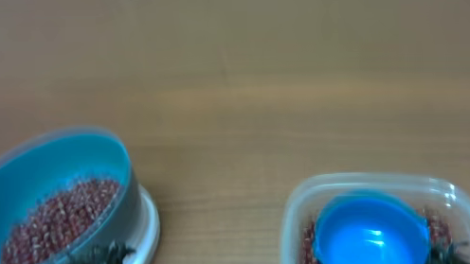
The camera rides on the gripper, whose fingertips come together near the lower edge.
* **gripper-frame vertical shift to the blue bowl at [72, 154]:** down 3.1 inches
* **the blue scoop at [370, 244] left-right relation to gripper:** right
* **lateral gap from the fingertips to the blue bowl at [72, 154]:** left 9.1 inches
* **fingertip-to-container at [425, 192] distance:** 8.9 inches
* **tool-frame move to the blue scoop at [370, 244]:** right 3.5 inches / down 5.0 inches / forward 6.0 inches
